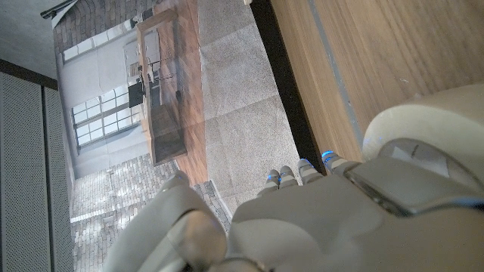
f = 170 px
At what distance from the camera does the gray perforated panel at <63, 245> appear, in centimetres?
96.9 cm
